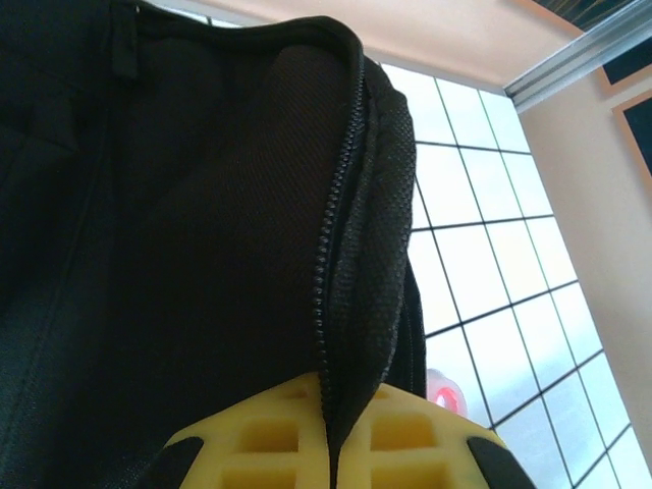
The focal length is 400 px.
- Is it more than 10 in from the camera to the spot at pixel (x=554, y=274)? True or false?
- True
- Distance from camera: which is greater, the spot at pixel (x=626, y=206) or the spot at pixel (x=379, y=304)?
- The spot at pixel (x=626, y=206)
- Which is at less depth: the spot at pixel (x=354, y=200) or the spot at pixel (x=478, y=301)?
- The spot at pixel (x=354, y=200)
- Measured from the camera, is the spot at pixel (x=434, y=421) farther than the spot at pixel (x=524, y=189)? True or false?
- False
- Please estimate how far the spot at pixel (x=554, y=274) lies from the spot at pixel (x=354, y=200). Measure in inches.
- 22.1 in
- I want to know how far the spot at pixel (x=626, y=206) is from the spot at pixel (x=478, y=301). Measure in inches.
- 13.7 in
